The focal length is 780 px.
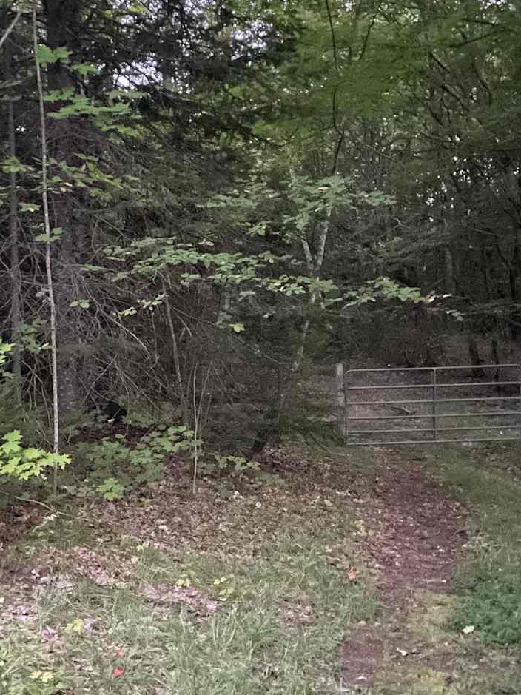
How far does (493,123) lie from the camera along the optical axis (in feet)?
43.7

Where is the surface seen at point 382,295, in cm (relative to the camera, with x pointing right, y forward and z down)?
(146, 968, -62)

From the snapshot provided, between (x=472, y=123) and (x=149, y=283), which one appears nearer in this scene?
(x=149, y=283)

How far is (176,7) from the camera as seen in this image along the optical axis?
9.94 meters

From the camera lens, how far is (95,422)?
336 inches

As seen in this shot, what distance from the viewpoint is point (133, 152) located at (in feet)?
31.5

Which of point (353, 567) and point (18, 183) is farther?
point (18, 183)

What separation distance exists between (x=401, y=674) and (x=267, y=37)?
25.7 ft

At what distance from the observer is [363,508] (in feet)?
31.3

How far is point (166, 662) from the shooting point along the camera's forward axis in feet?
15.5

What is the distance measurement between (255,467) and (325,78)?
5.68m

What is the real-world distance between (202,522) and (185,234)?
353 centimetres

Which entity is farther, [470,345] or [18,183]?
[470,345]

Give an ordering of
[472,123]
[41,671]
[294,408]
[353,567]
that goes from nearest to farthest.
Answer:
1. [41,671]
2. [353,567]
3. [294,408]
4. [472,123]

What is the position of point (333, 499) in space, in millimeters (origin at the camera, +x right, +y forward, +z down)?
(890, 9736, 1888)

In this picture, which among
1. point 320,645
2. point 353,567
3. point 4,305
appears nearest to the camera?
point 320,645

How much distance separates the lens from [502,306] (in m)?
19.6

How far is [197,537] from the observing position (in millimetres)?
7583

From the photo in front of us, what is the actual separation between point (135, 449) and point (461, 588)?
3.89m

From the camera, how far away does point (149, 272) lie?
823 centimetres

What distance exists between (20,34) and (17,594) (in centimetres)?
592

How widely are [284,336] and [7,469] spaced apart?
559 centimetres

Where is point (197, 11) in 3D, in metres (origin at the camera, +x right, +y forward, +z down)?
(-0.85, 10.45, -4.42)
